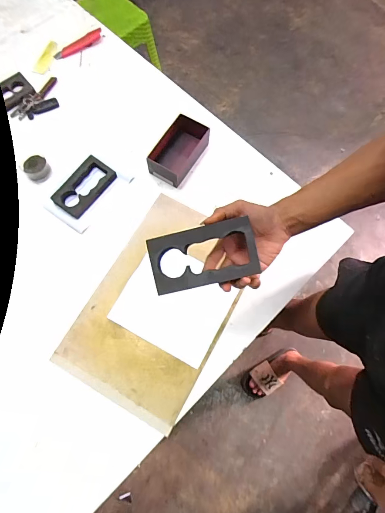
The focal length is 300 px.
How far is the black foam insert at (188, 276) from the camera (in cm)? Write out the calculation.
Opposite edges: (151, 269), (255, 244)
Actual size: about 14.8 cm
Apparent size = sqrt((255 - 151)^2 + (269 - 244)^2) = 107 px
Depth = focal length * actual size / apparent size = 300 * 14.8 / 107 = 41.5 cm
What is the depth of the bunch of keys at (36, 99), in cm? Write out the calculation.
Opposite edges: (11, 117), (57, 80)
Actual size: about 16.7 cm
Apparent size = sqrt((57 - 11)^2 + (117 - 80)^2) = 59 px
Depth = focal length * actual size / apparent size = 300 * 16.7 / 59 = 84.9 cm
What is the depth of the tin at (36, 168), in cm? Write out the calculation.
Opposite edges: (29, 157), (44, 180)
Actual size: about 7.0 cm
Apparent size = sqrt((44 - 29)^2 + (180 - 157)^2) = 27 px
Depth = focal length * actual size / apparent size = 300 * 7.0 / 27 = 77.8 cm
